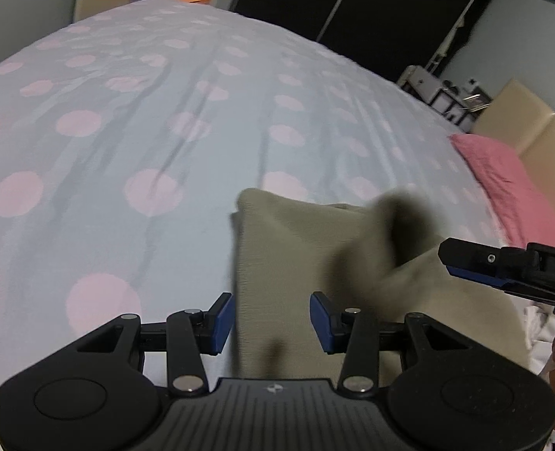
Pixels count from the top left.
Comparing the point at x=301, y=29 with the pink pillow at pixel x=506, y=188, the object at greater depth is the point at x=301, y=29.
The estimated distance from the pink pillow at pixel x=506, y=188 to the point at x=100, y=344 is 48 inches.
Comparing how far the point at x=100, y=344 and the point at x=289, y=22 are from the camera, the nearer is the point at x=100, y=344.
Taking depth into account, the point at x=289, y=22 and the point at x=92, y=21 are 71 inches apart.
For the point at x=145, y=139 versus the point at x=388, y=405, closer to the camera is the point at x=388, y=405.
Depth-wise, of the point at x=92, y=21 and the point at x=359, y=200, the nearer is the point at x=359, y=200.
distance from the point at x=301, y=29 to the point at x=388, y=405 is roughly 99 inches
